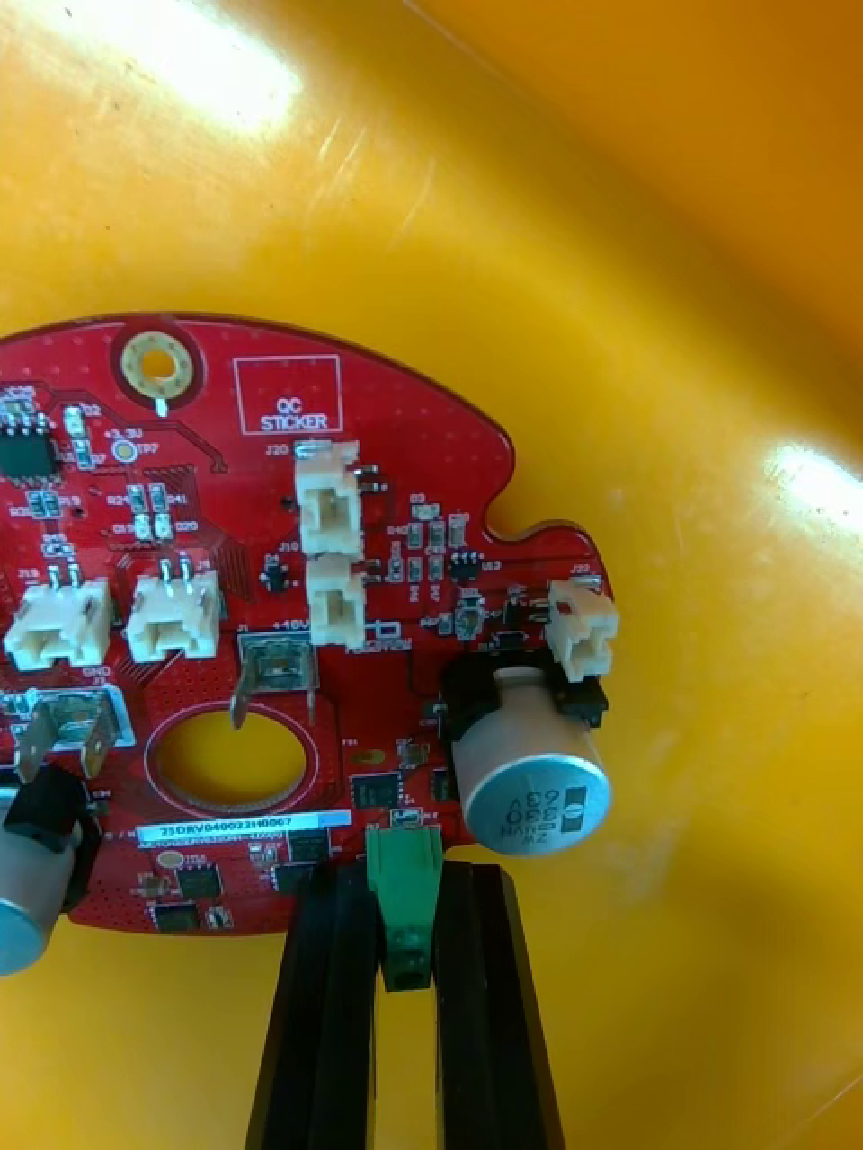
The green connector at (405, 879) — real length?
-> 24mm
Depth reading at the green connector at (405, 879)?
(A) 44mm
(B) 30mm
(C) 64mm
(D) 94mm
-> (D)
